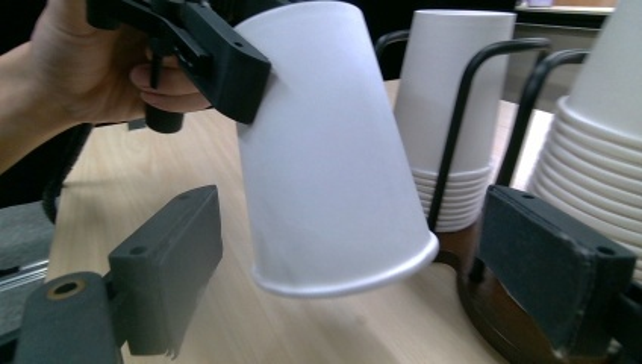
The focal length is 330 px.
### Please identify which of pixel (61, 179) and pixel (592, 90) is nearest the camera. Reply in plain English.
Of pixel (61, 179) and pixel (592, 90), the camera is closer to pixel (592, 90).

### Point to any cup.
(333, 152)

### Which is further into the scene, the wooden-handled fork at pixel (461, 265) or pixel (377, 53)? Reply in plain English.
The camera can't see the wooden-handled fork from here.

